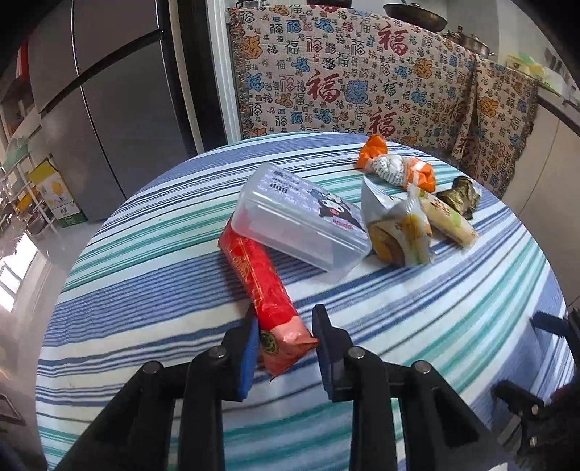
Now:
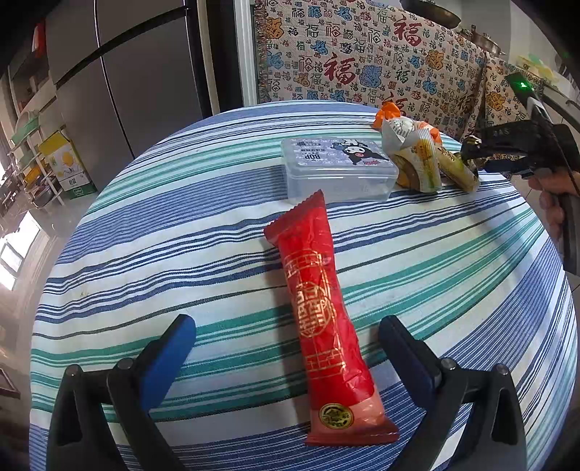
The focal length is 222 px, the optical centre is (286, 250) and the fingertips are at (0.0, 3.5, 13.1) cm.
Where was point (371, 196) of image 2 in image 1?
[345, 285]
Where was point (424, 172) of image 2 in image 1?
[410, 251]
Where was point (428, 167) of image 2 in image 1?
[415, 247]
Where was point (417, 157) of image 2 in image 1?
[403, 235]
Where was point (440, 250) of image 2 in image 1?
[420, 347]
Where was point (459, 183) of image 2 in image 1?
[454, 238]
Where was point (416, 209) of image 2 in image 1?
[397, 294]
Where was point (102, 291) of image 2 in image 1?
[86, 387]
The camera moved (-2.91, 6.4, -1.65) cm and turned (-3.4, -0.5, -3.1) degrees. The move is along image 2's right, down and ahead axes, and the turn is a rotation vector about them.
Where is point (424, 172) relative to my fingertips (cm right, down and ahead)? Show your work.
Same point in image 1: (410, 251)
Lens distortion: too large to triangulate
Depth by eye ≈ 15.6 cm
Right of the camera ≈ 11.9 cm
Down from the camera ≈ -6.7 cm
From the fingertips = (right, down, depth) - fingertips = (11.9, -6.7, 15.6) - (0.0, 3.5, 13.1) = (11.9, -10.2, 2.5) cm
Is that point where the fingertips would close? no
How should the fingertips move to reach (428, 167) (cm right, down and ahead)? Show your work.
Same point in image 1: (415, 247)
Lens distortion: too large to triangulate
Depth by eye ≈ 14.8 cm
Right of the camera ≈ 11.9 cm
Down from the camera ≈ -6.9 cm
From the fingertips = (right, down, depth) - fingertips = (11.9, -6.9, 14.8) - (0.0, 3.5, 13.1) = (11.9, -10.4, 1.7) cm
Is that point where the fingertips would close? no
